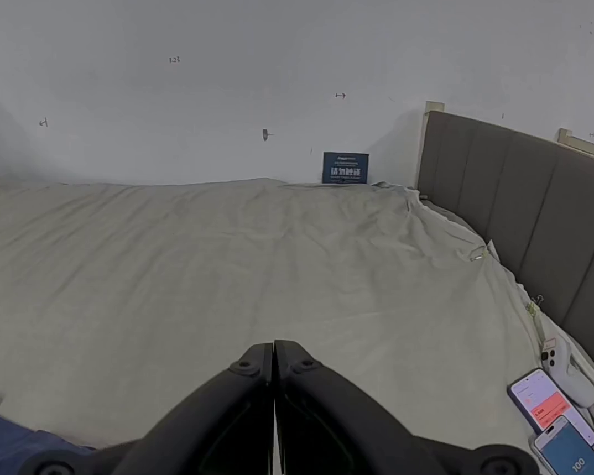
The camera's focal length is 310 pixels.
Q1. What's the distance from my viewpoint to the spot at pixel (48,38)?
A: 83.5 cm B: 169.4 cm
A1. A

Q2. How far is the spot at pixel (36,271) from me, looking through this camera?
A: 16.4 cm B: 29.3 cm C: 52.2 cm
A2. C

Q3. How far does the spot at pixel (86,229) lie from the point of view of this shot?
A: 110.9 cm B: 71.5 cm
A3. B

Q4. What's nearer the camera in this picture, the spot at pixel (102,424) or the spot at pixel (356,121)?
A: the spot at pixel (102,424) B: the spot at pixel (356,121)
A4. A

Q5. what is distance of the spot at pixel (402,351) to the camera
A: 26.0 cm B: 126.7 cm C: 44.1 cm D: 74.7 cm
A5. C

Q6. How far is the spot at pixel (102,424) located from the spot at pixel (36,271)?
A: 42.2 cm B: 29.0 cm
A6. A

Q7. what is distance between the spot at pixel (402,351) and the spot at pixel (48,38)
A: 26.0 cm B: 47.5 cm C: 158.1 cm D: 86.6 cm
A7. C

